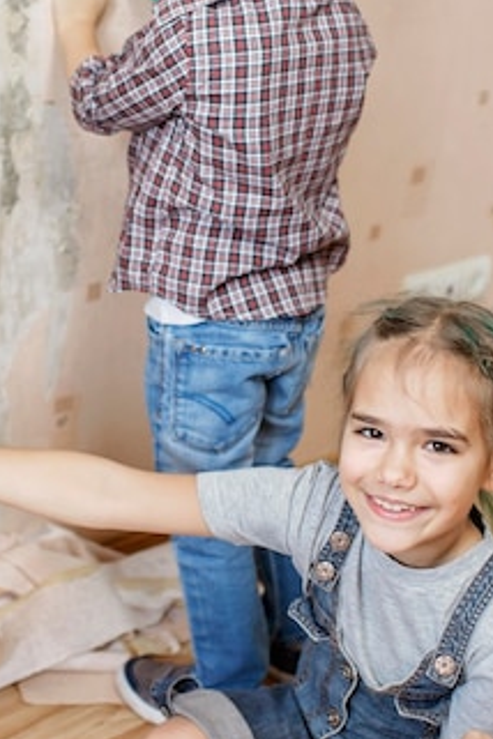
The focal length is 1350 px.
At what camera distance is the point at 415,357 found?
46.5 inches

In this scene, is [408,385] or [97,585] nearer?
[408,385]

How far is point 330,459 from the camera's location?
2.16m

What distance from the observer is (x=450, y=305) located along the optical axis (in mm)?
1219

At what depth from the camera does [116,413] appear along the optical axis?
1.82m

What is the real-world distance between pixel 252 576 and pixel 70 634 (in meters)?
0.26

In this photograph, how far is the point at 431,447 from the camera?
118cm

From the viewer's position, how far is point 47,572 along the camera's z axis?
1.75 m

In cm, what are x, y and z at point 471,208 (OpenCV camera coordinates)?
(37, -26, 223)

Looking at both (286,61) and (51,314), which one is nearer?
(286,61)

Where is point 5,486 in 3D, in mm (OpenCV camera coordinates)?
(-209, 102, 1168)

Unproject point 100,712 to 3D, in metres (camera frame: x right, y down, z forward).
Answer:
(-0.17, 0.41, 1.62)

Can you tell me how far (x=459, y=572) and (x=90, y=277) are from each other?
26.8 inches

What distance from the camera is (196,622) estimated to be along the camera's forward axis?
159 centimetres

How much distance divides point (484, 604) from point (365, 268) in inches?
36.2

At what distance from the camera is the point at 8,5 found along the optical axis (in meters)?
1.47

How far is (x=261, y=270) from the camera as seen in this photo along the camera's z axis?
1471 mm

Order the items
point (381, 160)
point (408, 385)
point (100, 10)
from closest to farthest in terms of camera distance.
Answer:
point (408, 385) < point (100, 10) < point (381, 160)

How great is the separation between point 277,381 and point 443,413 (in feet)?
1.42

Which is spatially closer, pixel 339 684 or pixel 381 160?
pixel 339 684

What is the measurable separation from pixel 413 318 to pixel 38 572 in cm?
76

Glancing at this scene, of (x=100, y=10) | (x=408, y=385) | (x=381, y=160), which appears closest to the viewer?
(x=408, y=385)

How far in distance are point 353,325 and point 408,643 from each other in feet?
2.01
